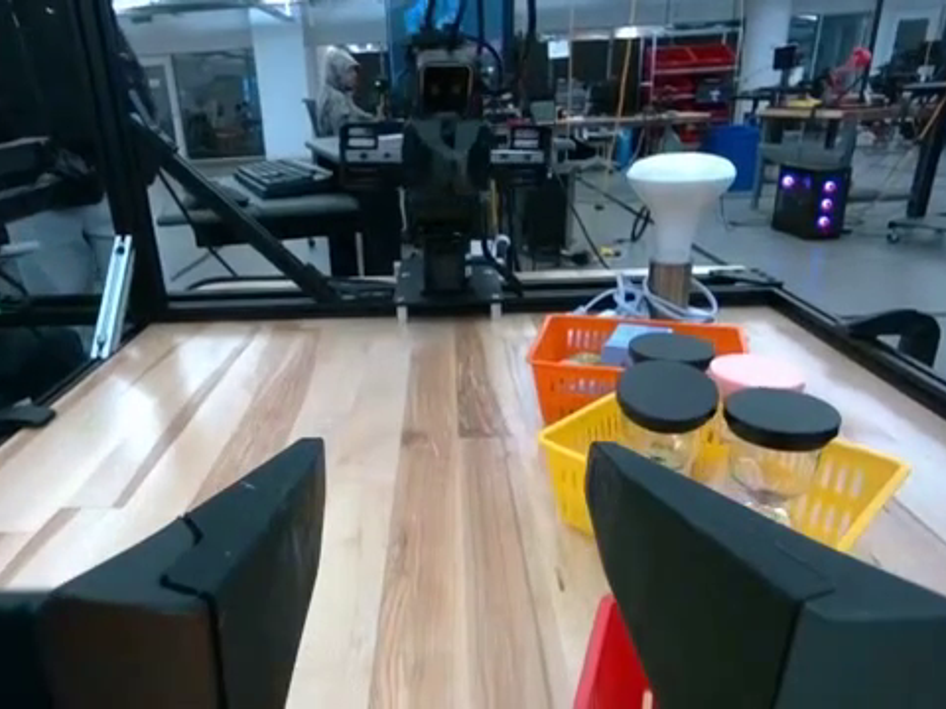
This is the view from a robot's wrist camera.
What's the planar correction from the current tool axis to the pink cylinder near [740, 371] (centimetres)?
16.4 cm right and 6.5 cm down
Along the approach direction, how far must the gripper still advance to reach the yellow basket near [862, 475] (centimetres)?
19.1 cm
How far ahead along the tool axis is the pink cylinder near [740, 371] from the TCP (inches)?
8.2 in
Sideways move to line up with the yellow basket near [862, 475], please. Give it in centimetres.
22.9 cm right
